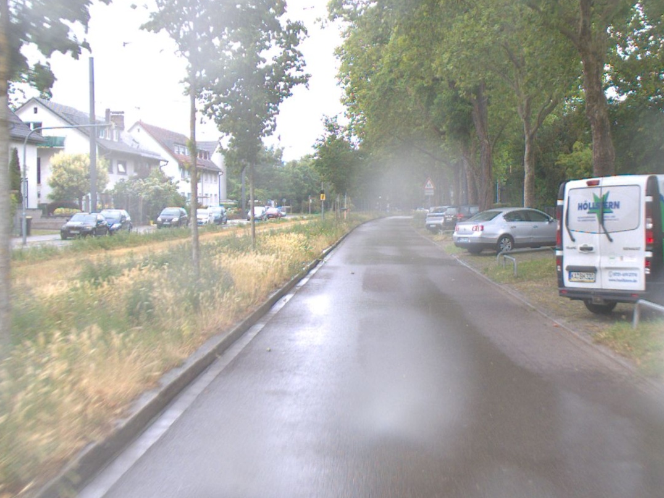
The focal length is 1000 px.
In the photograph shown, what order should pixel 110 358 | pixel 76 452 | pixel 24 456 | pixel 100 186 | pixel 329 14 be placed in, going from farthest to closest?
1. pixel 100 186
2. pixel 329 14
3. pixel 110 358
4. pixel 76 452
5. pixel 24 456

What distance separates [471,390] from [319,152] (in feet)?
187

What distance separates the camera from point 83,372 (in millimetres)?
6332

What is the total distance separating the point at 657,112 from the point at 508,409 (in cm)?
2675

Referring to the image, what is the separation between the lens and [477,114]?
48.6 meters

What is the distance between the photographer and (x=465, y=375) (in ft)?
30.9

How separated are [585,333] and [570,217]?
7.70 feet

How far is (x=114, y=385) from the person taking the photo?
24.5 ft

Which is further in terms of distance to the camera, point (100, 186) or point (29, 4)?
point (100, 186)

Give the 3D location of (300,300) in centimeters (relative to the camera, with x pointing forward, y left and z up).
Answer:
(1673, 52, -82)

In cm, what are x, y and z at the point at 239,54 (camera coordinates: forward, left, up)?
(2120, 196, 395)

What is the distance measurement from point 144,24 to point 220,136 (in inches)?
330

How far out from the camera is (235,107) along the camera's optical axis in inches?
845

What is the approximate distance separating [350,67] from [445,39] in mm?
33000

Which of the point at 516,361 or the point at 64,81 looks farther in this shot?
the point at 516,361

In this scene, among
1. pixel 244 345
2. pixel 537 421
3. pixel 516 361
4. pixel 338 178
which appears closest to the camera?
pixel 537 421

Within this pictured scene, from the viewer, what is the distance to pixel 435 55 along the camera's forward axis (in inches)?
1331

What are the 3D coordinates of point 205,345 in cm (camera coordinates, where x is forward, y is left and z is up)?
(1044, 130, -94)

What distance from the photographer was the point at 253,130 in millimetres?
21432

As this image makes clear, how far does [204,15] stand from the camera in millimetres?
14517

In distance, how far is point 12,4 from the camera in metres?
7.46

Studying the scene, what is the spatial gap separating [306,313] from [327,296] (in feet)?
9.29
